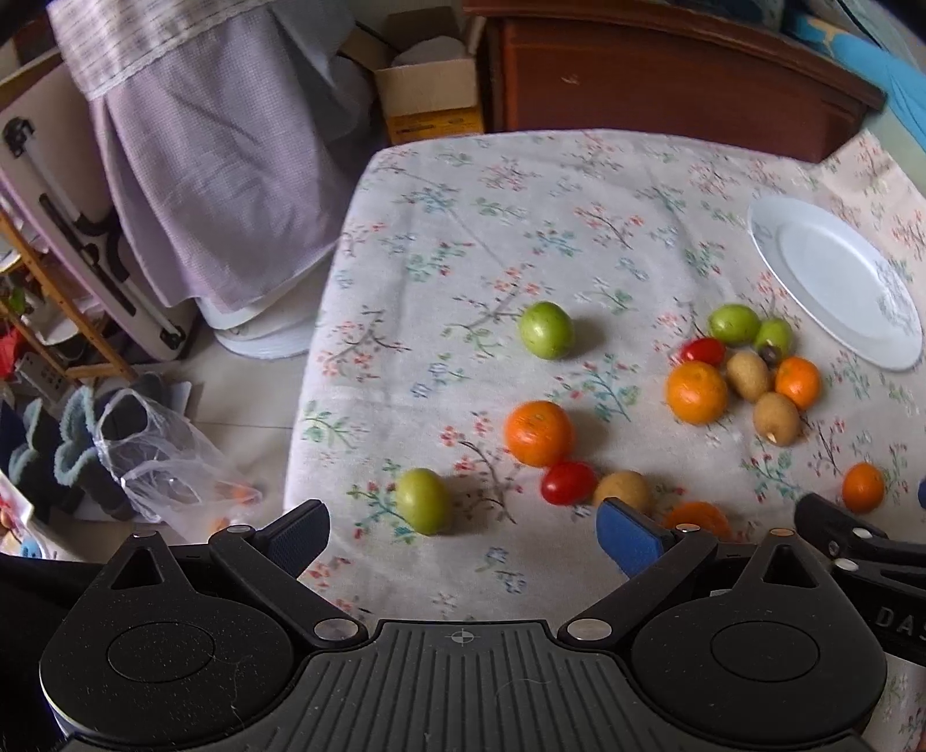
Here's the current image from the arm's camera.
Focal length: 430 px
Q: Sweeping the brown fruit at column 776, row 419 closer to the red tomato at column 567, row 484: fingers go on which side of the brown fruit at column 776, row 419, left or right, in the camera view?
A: Right.
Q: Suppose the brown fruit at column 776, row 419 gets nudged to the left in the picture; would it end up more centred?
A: Yes.
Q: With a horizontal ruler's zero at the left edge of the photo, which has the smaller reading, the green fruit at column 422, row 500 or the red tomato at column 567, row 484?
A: The green fruit.
